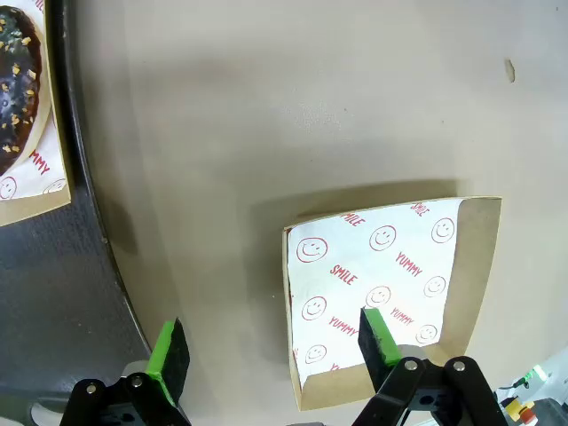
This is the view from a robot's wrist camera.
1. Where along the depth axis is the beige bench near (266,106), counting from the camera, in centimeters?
It's about 15.3 cm away.
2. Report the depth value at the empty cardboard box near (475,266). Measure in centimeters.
I'd say 18.7 cm.
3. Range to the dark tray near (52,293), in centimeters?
16.8 cm, roughly.
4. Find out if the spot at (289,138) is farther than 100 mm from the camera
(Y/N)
Y
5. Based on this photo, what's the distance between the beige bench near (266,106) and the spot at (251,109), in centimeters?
0.8 cm
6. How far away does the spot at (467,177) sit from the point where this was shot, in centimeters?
It's roughly 18.2 cm from the lens.
